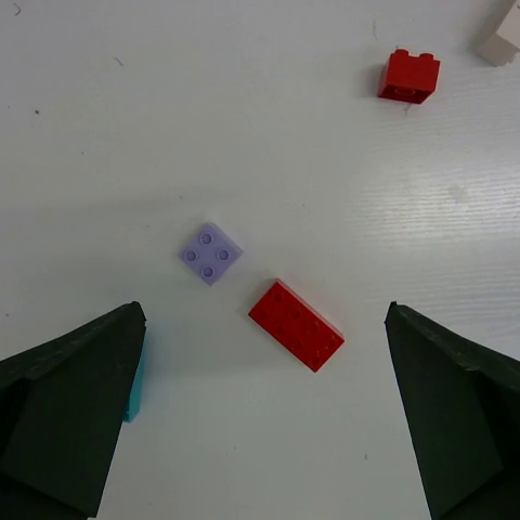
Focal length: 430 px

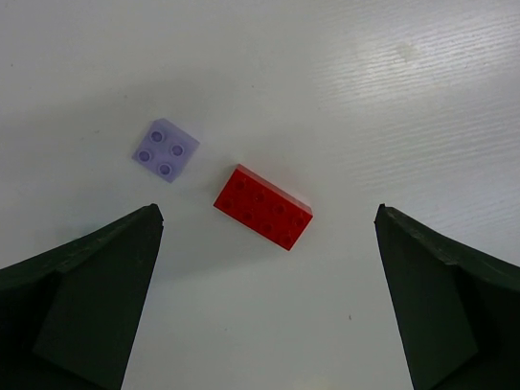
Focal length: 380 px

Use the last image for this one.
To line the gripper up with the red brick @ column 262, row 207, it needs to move 0.7 centimeters left.
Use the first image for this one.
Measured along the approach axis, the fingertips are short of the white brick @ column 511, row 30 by 19.3 centimeters.
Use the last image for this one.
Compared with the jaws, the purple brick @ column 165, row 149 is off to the left.
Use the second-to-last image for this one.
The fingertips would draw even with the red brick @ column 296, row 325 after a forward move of 7.3 centimeters.
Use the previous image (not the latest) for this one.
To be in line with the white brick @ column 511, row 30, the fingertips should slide 15.0 centimeters right.
